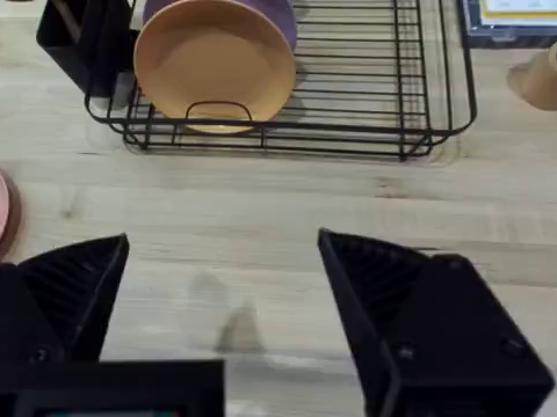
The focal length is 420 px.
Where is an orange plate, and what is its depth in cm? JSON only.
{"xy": [214, 53], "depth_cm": 46.4}
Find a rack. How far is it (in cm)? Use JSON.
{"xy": [381, 103], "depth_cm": 53.2}
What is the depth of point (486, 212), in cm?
47.1
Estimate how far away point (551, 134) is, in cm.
49.4
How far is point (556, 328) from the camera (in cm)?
42.3
